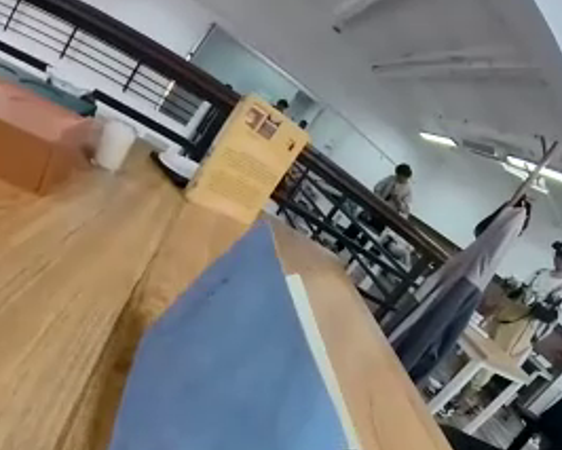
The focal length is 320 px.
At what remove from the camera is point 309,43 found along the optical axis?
5.523 m

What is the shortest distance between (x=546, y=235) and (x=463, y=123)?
7.943 feet

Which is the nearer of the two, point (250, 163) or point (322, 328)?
point (322, 328)

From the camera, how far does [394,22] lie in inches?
171.28

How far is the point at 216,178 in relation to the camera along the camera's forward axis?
0.653 meters

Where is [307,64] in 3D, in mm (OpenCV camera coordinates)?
(386, -2917, 5712)

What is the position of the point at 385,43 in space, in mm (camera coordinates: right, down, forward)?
(1600, -3135, 5027)

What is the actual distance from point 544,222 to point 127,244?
5823mm

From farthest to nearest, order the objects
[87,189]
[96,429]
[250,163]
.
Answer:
1. [250,163]
2. [87,189]
3. [96,429]

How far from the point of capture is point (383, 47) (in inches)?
203.96

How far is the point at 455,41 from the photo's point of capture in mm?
3736

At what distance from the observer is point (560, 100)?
139.9cm

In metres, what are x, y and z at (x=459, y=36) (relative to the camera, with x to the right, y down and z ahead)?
(2.141, -2.578, 3.588)

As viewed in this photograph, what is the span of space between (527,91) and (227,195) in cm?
439.2

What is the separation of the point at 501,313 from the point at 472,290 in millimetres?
1307

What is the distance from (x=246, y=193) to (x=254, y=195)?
2.0cm

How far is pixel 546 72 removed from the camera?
1.343 metres

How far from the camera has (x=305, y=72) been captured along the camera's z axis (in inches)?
227.76

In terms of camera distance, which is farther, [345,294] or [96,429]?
[345,294]

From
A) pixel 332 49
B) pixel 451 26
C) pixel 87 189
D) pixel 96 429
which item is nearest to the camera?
pixel 96 429

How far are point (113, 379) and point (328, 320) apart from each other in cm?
37.8

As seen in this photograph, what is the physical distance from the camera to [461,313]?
3.662ft

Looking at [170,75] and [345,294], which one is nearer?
[345,294]
